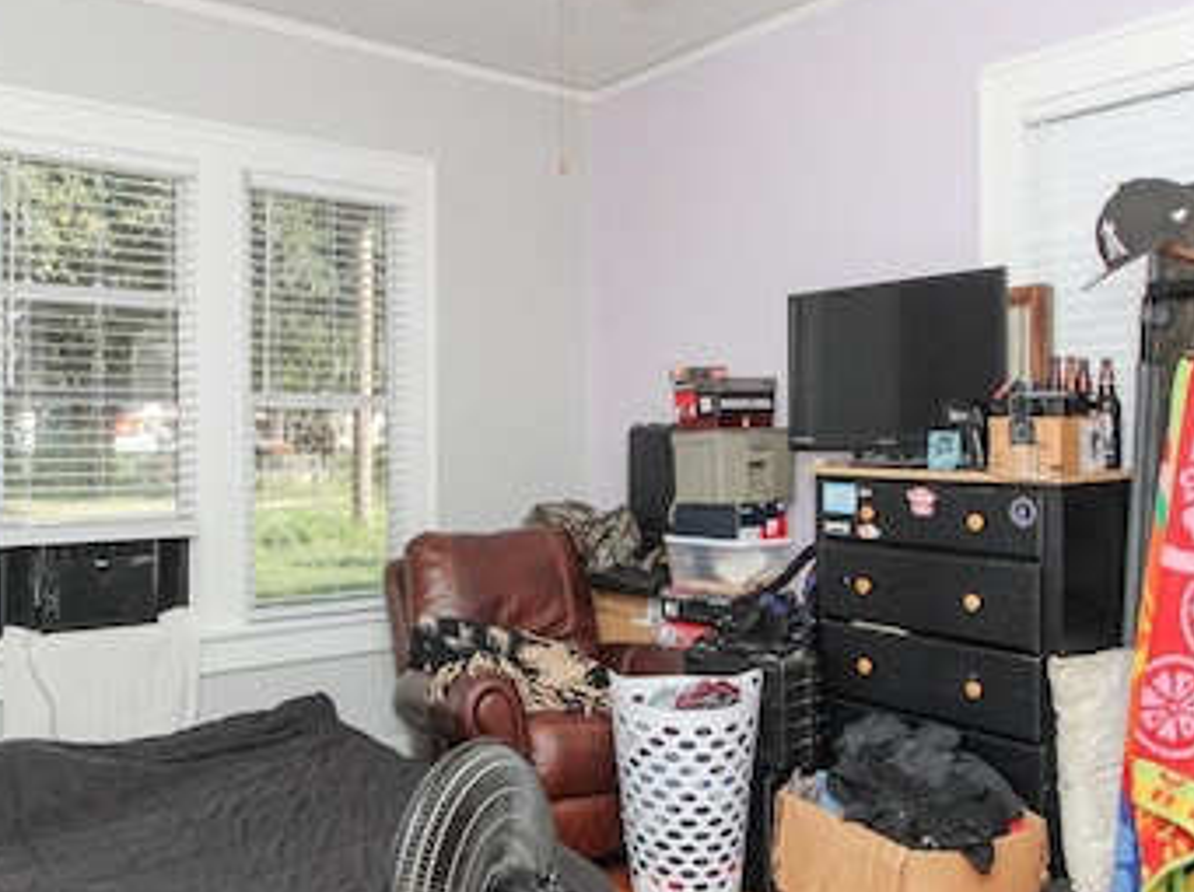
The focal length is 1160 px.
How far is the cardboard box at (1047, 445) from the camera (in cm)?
275.0
